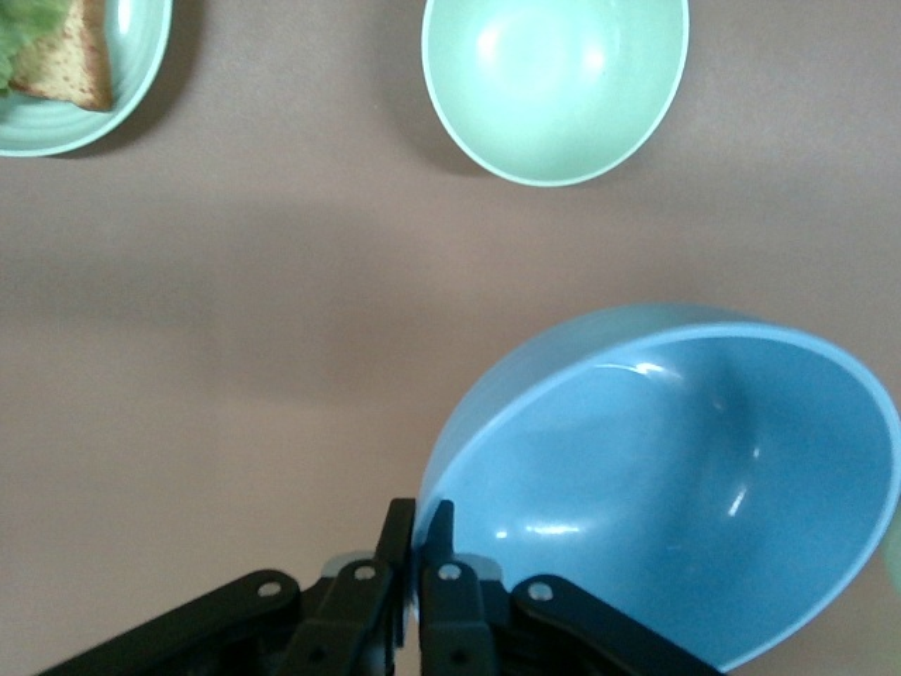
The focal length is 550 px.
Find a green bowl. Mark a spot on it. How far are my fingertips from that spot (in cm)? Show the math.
Where the fingertips would meet: at (420, 550), depth ≈ 16.4 cm
Green bowl: at (549, 90), depth ≈ 32.0 cm
Ahead = object depth - fingertip depth = 32.0 - 16.4 = 15.6 cm
Right of the fingertips ≈ 6.6 cm
Down from the fingertips ≈ -21.2 cm
Total distance = √(ahead² + right² + down²) = √(15.6² + 6.6² + (-21.2)²) = 27.1 cm
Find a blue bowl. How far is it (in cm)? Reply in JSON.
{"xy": [690, 461], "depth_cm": 18.7}
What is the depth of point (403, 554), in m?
0.131
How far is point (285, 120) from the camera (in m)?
0.328
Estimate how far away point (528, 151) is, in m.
0.317
